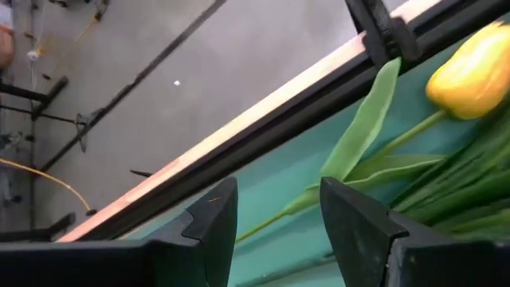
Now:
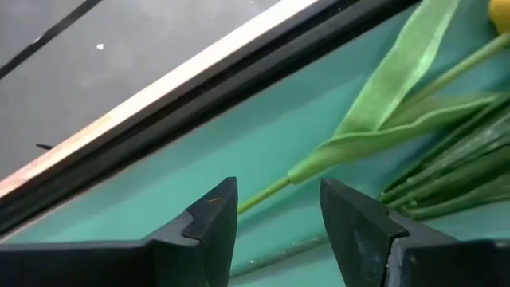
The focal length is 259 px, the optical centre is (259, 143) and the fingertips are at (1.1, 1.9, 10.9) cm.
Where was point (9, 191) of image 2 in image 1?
[120, 210]
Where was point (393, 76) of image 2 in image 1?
[351, 144]
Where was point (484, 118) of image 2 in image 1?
[430, 176]
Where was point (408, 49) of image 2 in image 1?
[362, 123]
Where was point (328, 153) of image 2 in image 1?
[310, 195]
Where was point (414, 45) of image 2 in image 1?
[367, 120]
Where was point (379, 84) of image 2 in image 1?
[342, 149]
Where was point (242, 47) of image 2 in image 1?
[263, 117]
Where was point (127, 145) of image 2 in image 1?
[191, 182]
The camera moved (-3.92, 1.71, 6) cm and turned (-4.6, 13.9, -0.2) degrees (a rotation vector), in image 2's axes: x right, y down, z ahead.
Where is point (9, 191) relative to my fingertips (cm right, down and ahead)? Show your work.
Same point in image 1: (120, 210)
Lens distortion: small
Without the rotation = (120, 210) rotated by (4.6, -13.9, 0.2) degrees = (29, 198)
Shift in x = 29 - 9 = 20 px
Pixels from centre = 29 - 259 = -230 px
Depth = (focal length · move right - pixels from centre · move ahead) / shift = (259 · (-3.92) - (-230) · 6) / 20 = (-1015.28 - (-1380)) / 20 = 364.72 / 20 = 18.2 cm
Right of the camera ≈ -17.8 cm
Down from the camera ≈ 3.4 cm
Offset = (right, down, depth) - fingertips = (-17.8, 3.4, 18.2) - (1.1, 1.9, 10.9) = (-18.9, 1.5, 7.3) cm
Between the fingers? no
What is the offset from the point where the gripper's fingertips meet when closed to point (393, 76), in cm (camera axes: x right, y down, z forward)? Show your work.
Same point in image 1: (351, 144)
Lens distortion: small
Without the rotation = (351, 144) rotated by (4.6, -13.9, 0.2) degrees = (285, 124)
Shift in x = 285 - 393 = -108 px
Pixels from centre = 285 - 259 = 26 px
Depth = (focal length · move right - pixels from centre · move ahead) / shift = (259 · (-3.92) - 26 · 6) / (-108) = (-1015.28 - 156) / (-108) = -1171.28 / (-108) = 10.8 cm
Right of the camera = (x - centre x) · depth / focal length = (393 - 259) · 10.8 / 259 = 5.6 cm
Down from the camera = (y - centre y) · depth / focal length = (76 - 143) · 10.8 / 259 = -2.8 cm
Offset = (right, down, depth) - fingertips = (5.6, -2.8, 10.8) - (1.1, 1.9, 10.9) = (4.5, -4.7, -0.1) cm
Between the fingers? no
